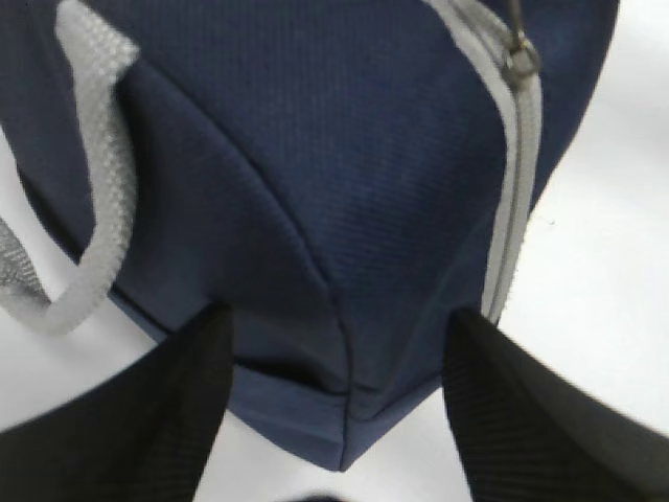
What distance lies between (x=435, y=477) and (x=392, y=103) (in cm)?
19.5

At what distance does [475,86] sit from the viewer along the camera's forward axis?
0.10m

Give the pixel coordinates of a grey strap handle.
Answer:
(98, 209)

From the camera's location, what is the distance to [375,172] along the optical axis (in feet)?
0.29

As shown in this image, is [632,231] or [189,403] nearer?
[189,403]

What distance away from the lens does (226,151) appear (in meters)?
0.08

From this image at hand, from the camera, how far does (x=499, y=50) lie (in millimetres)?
100

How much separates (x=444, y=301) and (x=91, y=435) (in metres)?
0.08

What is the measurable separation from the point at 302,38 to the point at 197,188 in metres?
0.03

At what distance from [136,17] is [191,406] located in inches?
2.59

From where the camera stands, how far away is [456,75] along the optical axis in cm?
9.8

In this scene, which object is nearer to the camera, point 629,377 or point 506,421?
point 506,421

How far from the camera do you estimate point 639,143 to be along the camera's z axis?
0.33 m

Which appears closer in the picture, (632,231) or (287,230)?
(287,230)

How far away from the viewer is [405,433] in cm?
23.9

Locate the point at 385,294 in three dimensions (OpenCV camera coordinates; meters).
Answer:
(0.010, 0.012, 0.098)

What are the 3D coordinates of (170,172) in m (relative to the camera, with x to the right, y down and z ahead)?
(-0.030, -0.011, 0.095)

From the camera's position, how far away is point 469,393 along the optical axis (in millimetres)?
104
